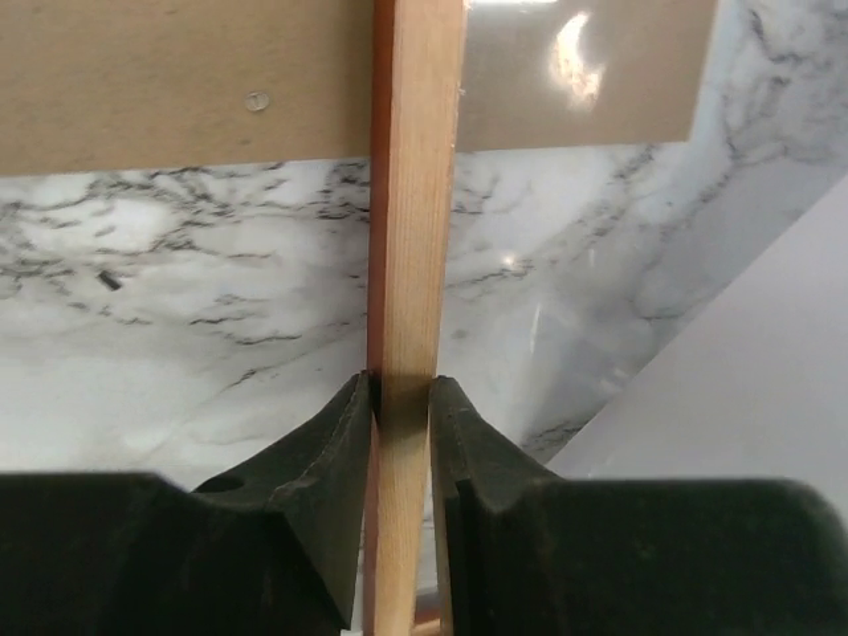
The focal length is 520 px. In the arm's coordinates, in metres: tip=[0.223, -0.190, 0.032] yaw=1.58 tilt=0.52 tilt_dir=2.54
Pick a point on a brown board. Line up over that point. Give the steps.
Brown board: at (113, 82)
Spot straight below the gripper: (405, 389)
Offset right in the picture ≈ -0.058 m
Offset up in the picture ≈ 0.081 m
Picture right, in the arm's axes = (cos(yaw), sin(yaw)) = (cos(1.58), sin(1.58)) = (-0.009, 1.000)
Picture up, in the arm's axes = (-sin(yaw), cos(yaw)) = (-1.000, -0.009)
Move = offset right × picture right + offset up × picture up = -0.058 × (-0.009, 1.000) + 0.081 × (-1.000, -0.009) = (-0.080, -0.059) m
New position = tip + move = (0.223, -0.190) + (-0.080, -0.059) = (0.143, -0.249) m
Distance to move = √((-0.080)² + (-0.059)²) = 0.099 m
Lined up before moving (within 0.02 m)? 0.099 ≥ 0.02, so no
